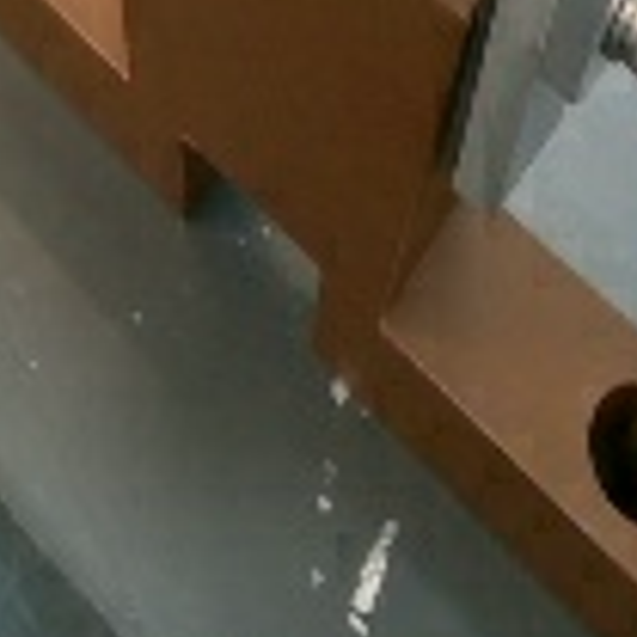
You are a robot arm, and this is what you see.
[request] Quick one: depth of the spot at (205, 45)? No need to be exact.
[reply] It's about 152 mm away.
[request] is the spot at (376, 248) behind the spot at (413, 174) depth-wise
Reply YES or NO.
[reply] YES.
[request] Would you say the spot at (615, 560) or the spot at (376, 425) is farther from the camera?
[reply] The more distant is the spot at (376, 425).
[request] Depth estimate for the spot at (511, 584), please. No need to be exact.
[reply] Around 194 mm.
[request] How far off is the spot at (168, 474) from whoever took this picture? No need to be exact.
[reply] The depth is 194 mm.
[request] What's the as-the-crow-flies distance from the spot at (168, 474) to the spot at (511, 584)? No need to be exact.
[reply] 68 mm or so.
